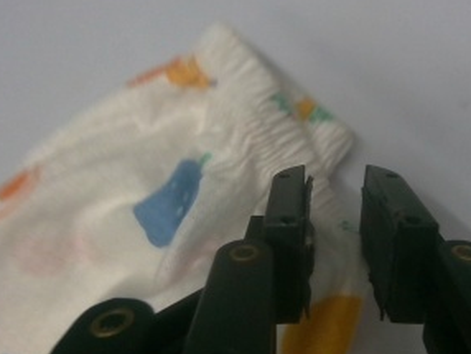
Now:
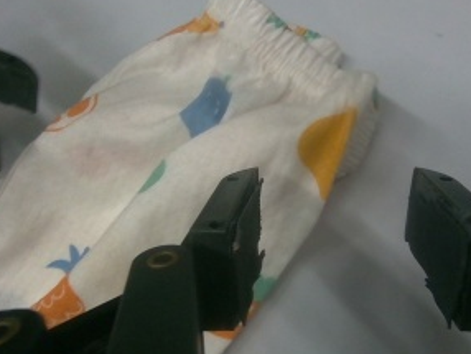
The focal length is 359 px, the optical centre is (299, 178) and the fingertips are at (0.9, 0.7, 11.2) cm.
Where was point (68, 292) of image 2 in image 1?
out of view
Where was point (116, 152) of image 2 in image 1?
[68, 242]
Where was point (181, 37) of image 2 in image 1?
[158, 88]
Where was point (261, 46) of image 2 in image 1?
[254, 124]
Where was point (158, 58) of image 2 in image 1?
[128, 111]
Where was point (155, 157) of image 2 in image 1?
[114, 254]
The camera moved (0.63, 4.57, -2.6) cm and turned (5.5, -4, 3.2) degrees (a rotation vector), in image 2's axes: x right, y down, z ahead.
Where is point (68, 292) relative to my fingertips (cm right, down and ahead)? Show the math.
In image 1: out of view, so can't triangulate
Depth ≈ 10.9 cm
Right of the camera = (x - centre x) × depth / focal length = (68 - 299) × 10.9 / 359 = -7.0 cm
Down from the camera = (y - centre y) × depth / focal length = (292 - 178) × 10.9 / 359 = 3.5 cm
Offset = (right, down, depth) - fingertips = (-7.0, 3.5, 10.9) - (0.9, 0.7, 11.2) = (-7.9, 2.8, -0.3) cm
Between the fingers? no
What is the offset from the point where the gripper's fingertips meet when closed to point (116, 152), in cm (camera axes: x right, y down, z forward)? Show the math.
In image 1: (68, 242)
Lens distortion: small
Corrected for the turn = (68, 242) rotated by (-5.5, 4, -3.2) degrees = (102, 287)
Disparity in y = 287 - 152 = 135 px
Pixels from centre = 287 - 178 = 109 px
Depth = (focal length × move down - pixels from centre × move ahead) / disparity = (359 × 4.57 - 109 × (-2.6)) / 135 = (1640.63 - (-283.4)) / 135 = 1924.03 / 135 = 14.3 cm
Right of the camera = (x - centre x) × depth / focal length = (116 - 299) × 14.3 / 359 = -7.3 cm
Down from the camera = (y - centre y) × depth / focal length = (152 - 178) × 14.3 / 359 = -1.0 cm
Offset = (right, down, depth) - fingertips = (-7.3, -1.0, 14.3) - (0.9, 0.7, 11.2) = (-8.2, -1.7, 3.1) cm
Between the fingers? no
